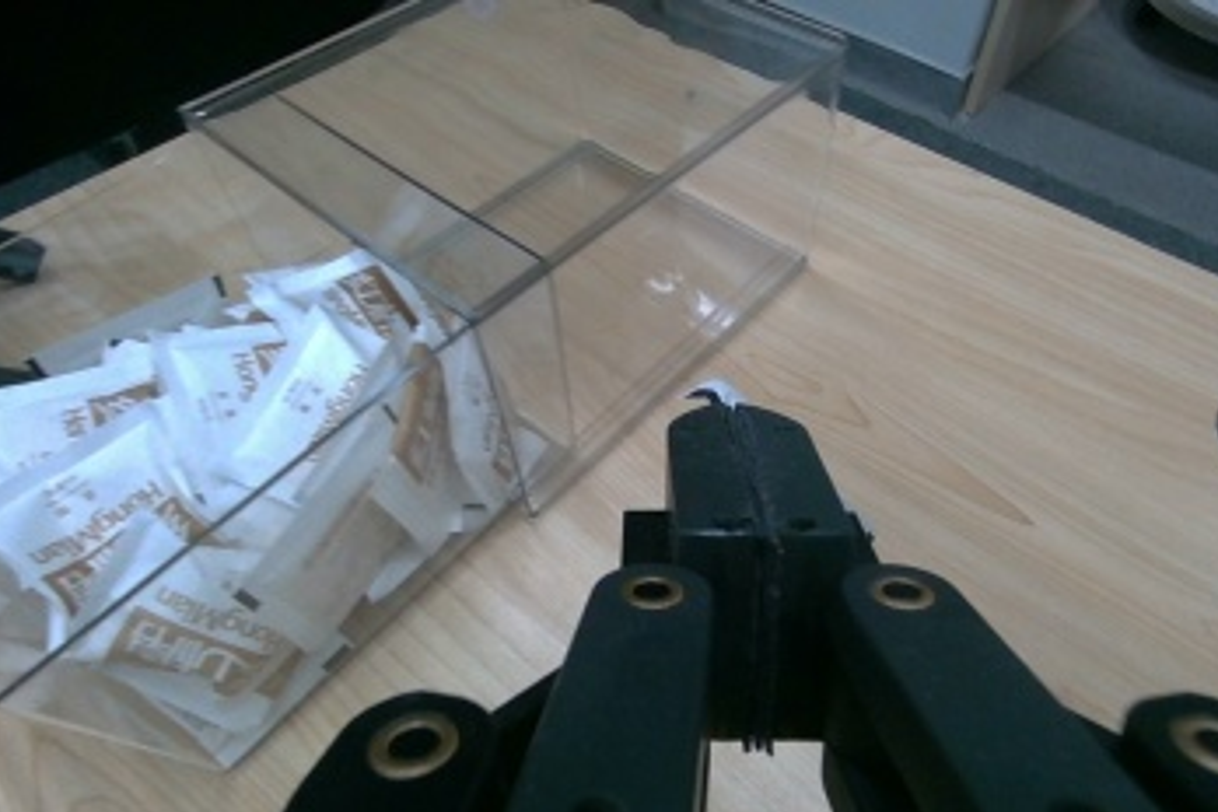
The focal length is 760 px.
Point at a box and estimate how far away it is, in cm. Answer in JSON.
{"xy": [488, 257], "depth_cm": 23.0}
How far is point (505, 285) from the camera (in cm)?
22.9
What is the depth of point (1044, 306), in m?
0.353
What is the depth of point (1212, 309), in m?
0.349
